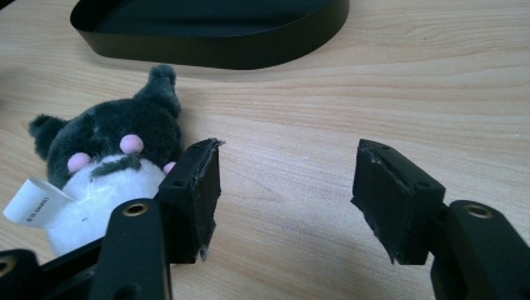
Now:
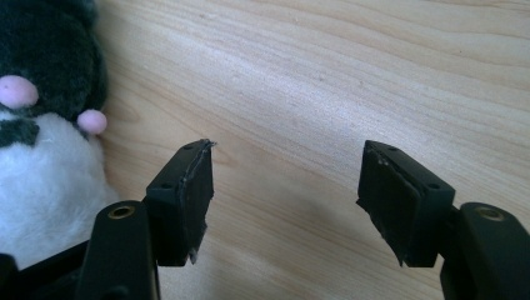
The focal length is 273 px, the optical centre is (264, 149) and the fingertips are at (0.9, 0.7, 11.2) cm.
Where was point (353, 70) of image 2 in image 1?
[372, 115]
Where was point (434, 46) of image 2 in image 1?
[439, 86]
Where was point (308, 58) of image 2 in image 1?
[332, 114]
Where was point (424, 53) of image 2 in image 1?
[432, 92]
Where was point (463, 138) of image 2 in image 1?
[499, 148]
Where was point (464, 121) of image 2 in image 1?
[494, 134]
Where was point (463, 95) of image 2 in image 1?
[482, 115]
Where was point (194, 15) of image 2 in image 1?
[243, 104]
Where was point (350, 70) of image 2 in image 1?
[370, 116]
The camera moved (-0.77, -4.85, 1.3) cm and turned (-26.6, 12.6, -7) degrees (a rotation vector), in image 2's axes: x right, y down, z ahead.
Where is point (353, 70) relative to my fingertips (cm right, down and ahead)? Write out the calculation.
In image 1: (372, 115)
Lens distortion: small
Without the rotation = (372, 115) rotated by (26.6, -12.6, 7) degrees = (330, -13)
Shift in y = -13 - 70 = -83 px
Pixels from centre = -13 - 149 = -162 px
Depth = (focal length * move down - pixels from centre * move ahead) / shift = (273 * (-4.85) - (-162) * 1.3) / (-83) = (-1324.05 - (-210.6)) / (-83) = -1113.45 / (-83) = 13.4 cm
Right of the camera = (x - centre x) * depth / focal length = (353 - 264) * 13.4 / 273 = 4.4 cm
Down from the camera = (y - centre y) * depth / focal length = (70 - 149) * 13.4 / 273 = -3.9 cm
Offset = (right, down, depth) - fingertips = (4.4, -3.9, 13.4) - (0.9, 0.7, 11.2) = (3.5, -4.6, 2.2) cm
If I closed now, would that point be between the fingertips? no
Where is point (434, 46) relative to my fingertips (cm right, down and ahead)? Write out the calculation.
In image 1: (439, 86)
Lens distortion: small
Without the rotation = (439, 86) rotated by (26.6, -12.6, 7) degrees = (405, -34)
Shift in y = -34 - 46 = -80 px
Pixels from centre = -34 - 149 = -183 px
Depth = (focal length * move down - pixels from centre * move ahead) / shift = (273 * (-4.85) - (-183) * 1.3) / (-80) = (-1324.05 - (-237.9)) / (-80) = -1086.15 / (-80) = 13.6 cm
Right of the camera = (x - centre x) * depth / focal length = (434 - 264) * 13.6 / 273 = 8.5 cm
Down from the camera = (y - centre y) * depth / focal length = (46 - 149) * 13.6 / 273 = -5.1 cm
Offset = (right, down, depth) - fingertips = (8.5, -5.1, 13.6) - (0.9, 0.7, 11.2) = (7.6, -5.8, 2.4) cm
If I closed now, would that point be between the fingertips? no
